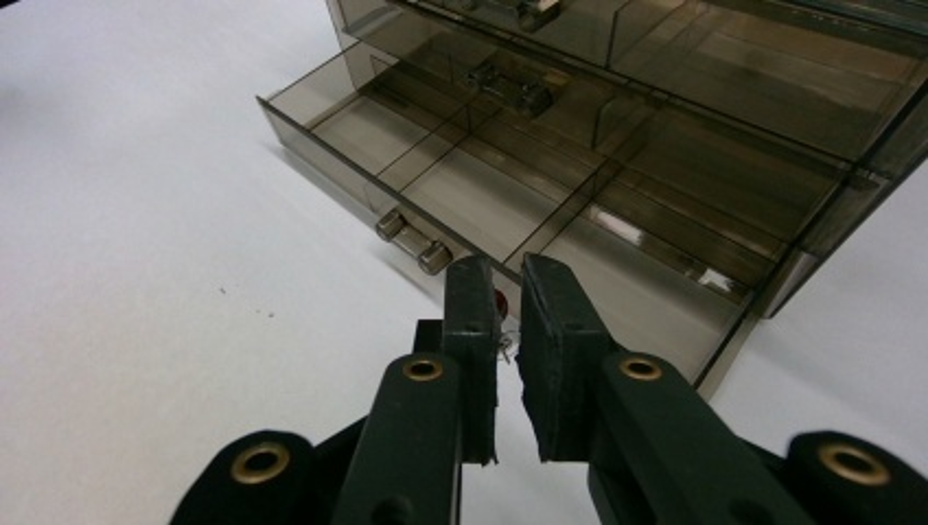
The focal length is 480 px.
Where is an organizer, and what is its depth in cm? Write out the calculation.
Location: (662, 141)
Endpoints: (349, 192), (887, 192)
Apparent span = 887 − 349 = 538 px
Actual span ≈ 18.6 cm
Distance from the camera = focal length × actual span / apparent span = 480 × 18.6 / 538 = 16.6 cm
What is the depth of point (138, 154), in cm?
26.8
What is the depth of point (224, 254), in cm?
21.8
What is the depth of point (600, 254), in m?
0.195
